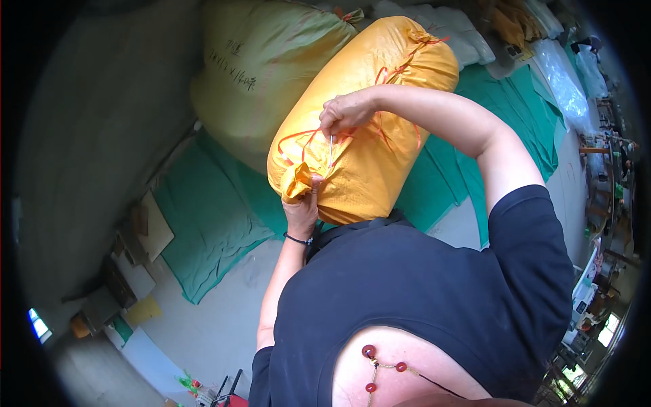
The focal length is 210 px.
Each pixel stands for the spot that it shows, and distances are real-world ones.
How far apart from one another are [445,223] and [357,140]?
4.047 feet

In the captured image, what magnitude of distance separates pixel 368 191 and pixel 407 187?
987 mm

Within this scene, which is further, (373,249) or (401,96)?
(401,96)

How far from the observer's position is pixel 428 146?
1.254m

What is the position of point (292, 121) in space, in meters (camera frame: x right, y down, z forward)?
(-0.087, -0.188, 0.428)

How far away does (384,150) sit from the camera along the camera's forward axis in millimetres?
432

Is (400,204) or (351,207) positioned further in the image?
(400,204)

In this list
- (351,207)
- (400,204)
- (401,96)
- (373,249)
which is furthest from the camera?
(400,204)

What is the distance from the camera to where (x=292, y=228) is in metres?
0.364

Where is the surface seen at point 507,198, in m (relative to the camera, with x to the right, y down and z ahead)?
(0.197, -0.009, 0.171)

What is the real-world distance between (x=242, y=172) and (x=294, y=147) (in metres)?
0.996

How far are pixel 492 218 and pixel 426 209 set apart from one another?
4.055 feet

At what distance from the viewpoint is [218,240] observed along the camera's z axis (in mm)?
1335

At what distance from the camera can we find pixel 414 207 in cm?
133.4

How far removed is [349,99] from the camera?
0.317m

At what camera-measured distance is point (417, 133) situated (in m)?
0.438

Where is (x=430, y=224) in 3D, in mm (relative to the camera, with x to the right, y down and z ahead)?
(697, 125, 1352)

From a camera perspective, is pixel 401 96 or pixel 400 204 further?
pixel 400 204

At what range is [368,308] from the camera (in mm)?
190

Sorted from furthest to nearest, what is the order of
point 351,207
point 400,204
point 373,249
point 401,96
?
point 400,204
point 351,207
point 401,96
point 373,249

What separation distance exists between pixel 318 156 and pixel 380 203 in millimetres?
174

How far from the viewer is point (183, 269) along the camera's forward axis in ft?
4.424

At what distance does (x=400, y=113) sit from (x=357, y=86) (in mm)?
181
